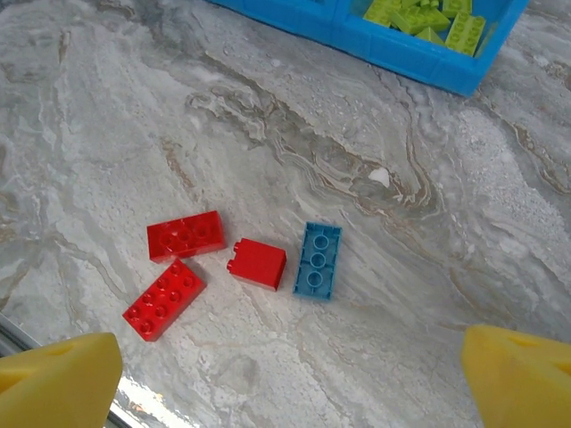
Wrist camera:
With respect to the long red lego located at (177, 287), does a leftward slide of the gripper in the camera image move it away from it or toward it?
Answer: Toward it
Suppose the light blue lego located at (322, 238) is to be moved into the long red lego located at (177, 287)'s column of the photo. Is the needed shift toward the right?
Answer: No
